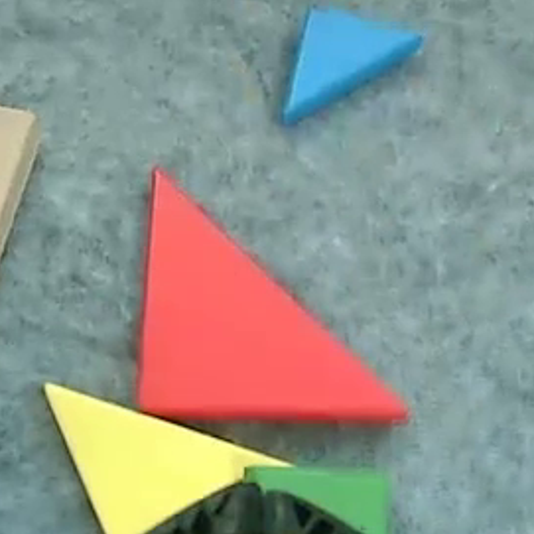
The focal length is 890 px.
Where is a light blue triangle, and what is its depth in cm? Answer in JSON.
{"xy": [347, 50], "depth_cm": 25.0}
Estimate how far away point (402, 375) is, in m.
0.230
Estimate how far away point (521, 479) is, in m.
0.224
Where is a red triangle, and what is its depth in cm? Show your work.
Pixel: (233, 349)
Opposite edges: (164, 415), (282, 291)
Apparent span = sqrt((282 - 164)^2 + (415 - 291)^2) = 171 px
Real span ≈ 4.3 cm
Depth = focal length * real span / apparent span = 890 * 4.3 / 171 = 22.4 cm
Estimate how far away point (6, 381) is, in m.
0.227
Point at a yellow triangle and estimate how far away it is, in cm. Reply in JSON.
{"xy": [146, 467], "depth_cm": 21.5}
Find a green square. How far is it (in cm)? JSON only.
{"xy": [347, 493], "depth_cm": 21.0}
